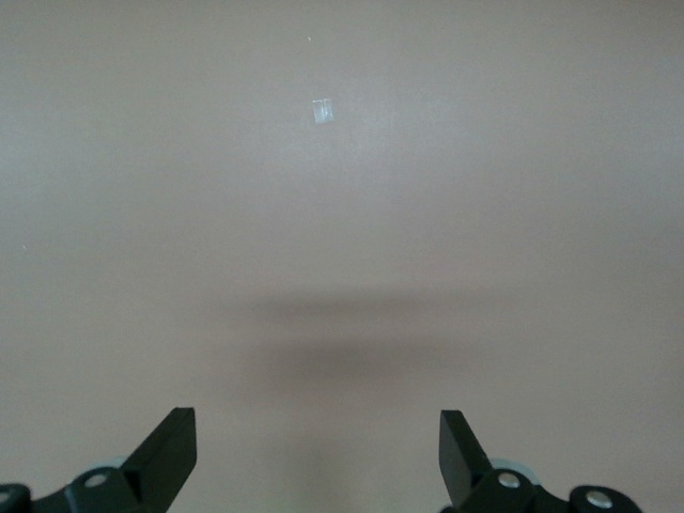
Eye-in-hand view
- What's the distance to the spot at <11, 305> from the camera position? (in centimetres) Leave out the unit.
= 61.9
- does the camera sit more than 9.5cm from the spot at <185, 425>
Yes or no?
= yes
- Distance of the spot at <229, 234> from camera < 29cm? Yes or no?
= no
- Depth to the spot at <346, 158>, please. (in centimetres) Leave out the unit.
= 56.4
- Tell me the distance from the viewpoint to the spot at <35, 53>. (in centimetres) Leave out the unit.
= 55.8
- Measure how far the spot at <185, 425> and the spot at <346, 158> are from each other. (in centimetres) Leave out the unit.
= 47.0
